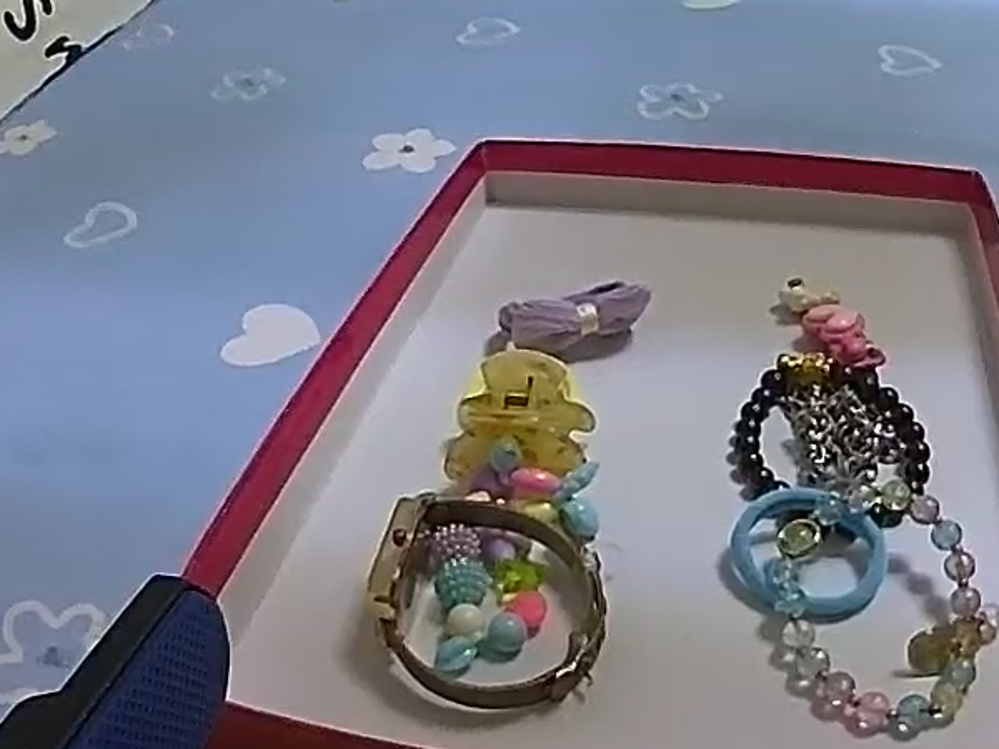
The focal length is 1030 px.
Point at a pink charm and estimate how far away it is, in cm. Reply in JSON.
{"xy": [833, 330], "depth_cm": 33.6}
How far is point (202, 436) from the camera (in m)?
0.30
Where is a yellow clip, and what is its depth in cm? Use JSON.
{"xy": [513, 408], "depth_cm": 28.0}
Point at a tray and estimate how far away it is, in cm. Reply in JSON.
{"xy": [333, 347], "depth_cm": 30.3}
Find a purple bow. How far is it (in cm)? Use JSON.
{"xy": [570, 312], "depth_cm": 33.4}
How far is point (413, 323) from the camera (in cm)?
35.6
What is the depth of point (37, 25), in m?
0.59
